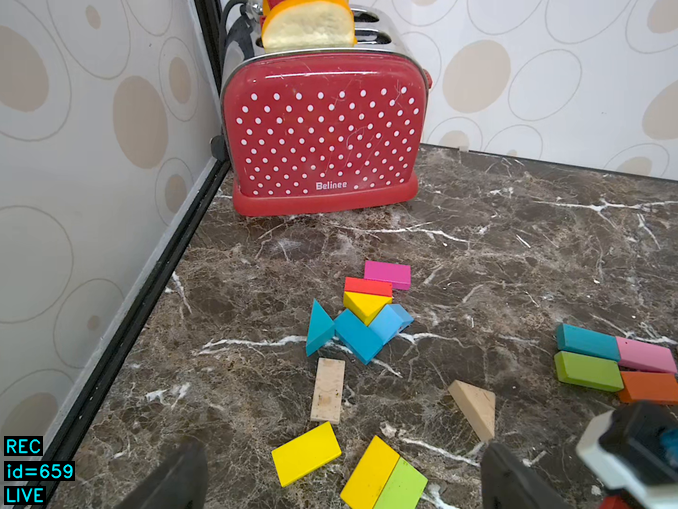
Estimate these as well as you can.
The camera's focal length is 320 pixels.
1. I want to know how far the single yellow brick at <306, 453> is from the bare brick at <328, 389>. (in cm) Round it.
6 centimetres.
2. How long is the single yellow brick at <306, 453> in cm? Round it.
6 centimetres.
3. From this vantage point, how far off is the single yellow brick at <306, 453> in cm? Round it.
30 centimetres.
